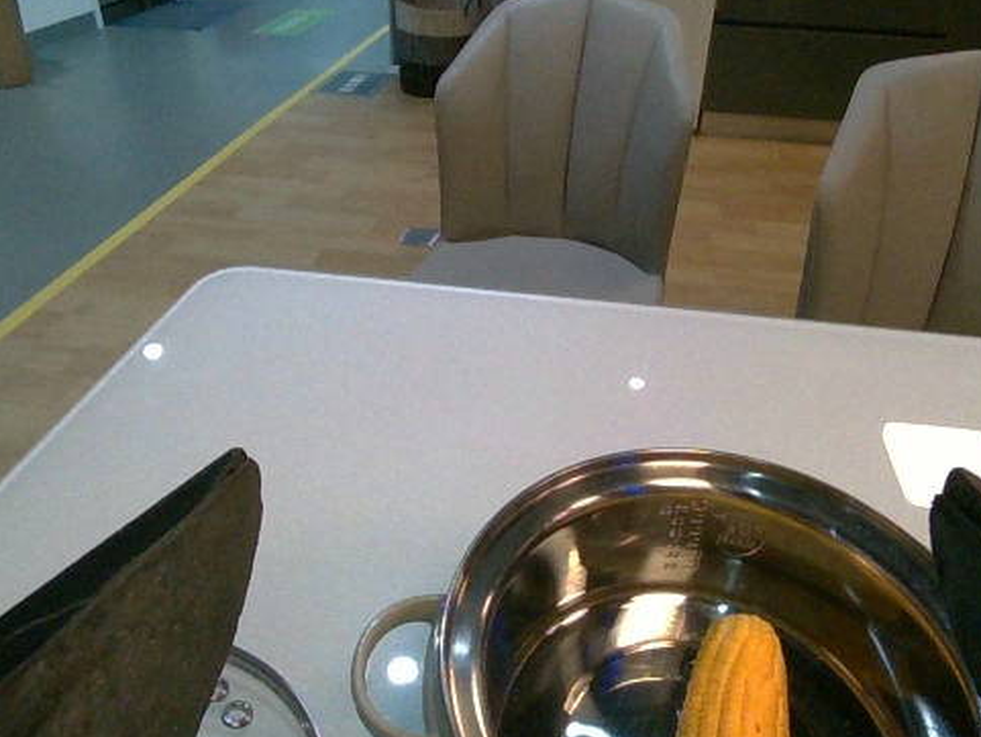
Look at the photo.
Query: Relative move from jaws to the corn, in cm?
Result: Move the gripper 7.0 centimetres to the right, 20.3 centimetres down and 10.9 centimetres forward.
Query: How far ahead of the fingertips, along the approach axis, is the pot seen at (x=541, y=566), in cm?
Result: 20.4 centimetres.
Query: For the gripper to line up with the pot, what vertical move in the gripper's frame is needed, in cm?
Result: Jog 23.4 centimetres down.
